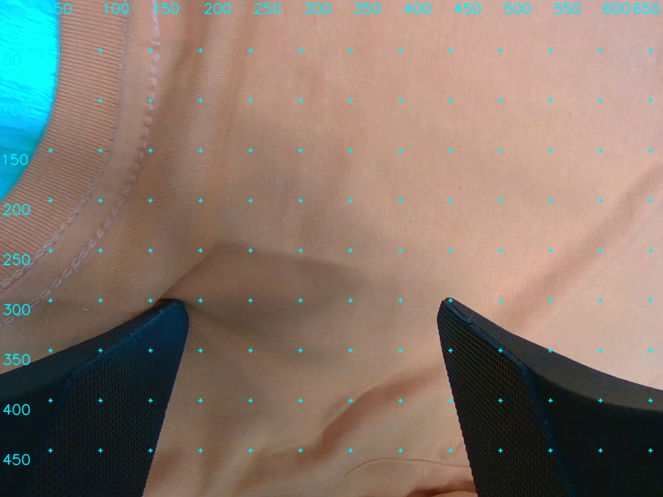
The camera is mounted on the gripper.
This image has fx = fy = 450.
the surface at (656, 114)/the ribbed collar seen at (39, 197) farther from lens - the surface at (656, 114)
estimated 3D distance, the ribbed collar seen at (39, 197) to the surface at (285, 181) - 2.8 inches
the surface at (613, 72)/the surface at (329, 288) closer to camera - the surface at (329, 288)
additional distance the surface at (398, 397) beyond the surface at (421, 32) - 1.6 inches
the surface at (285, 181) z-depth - 5.8 inches
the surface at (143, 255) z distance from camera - 5.4 inches
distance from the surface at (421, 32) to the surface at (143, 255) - 4.6 inches
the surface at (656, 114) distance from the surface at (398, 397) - 7.2 inches
